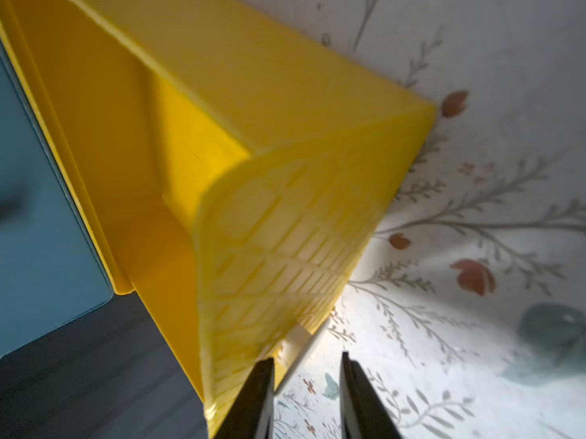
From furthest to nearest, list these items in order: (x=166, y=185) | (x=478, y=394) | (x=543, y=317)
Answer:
(x=166, y=185) → (x=478, y=394) → (x=543, y=317)

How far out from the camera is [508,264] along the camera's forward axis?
6.9 cm

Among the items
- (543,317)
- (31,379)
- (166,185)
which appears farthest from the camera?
(31,379)

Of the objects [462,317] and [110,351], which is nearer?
[462,317]

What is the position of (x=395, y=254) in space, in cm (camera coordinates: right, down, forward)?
(3.8, 1.2, 9.7)

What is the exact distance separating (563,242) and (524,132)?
0.026m

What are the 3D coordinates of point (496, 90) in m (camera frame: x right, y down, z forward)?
(0.048, -0.028, 0.060)

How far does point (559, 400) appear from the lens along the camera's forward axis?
7.0 cm

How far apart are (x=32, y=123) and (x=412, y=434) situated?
21.0 centimetres

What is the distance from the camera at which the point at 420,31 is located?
0.068 meters

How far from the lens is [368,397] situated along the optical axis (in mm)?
74

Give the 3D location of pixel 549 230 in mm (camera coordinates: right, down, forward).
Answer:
(62, 2, 60)

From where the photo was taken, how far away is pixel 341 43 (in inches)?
3.38

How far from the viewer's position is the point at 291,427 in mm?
259

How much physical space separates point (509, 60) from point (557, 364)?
2.94 inches

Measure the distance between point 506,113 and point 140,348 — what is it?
621 millimetres

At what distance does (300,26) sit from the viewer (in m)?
0.096

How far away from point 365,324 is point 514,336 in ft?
0.199

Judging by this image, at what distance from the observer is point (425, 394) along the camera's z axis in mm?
109

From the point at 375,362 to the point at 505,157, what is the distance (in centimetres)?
10.3

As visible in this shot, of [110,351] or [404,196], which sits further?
[110,351]

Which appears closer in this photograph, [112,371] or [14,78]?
[14,78]

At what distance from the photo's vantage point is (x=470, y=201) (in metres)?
0.072
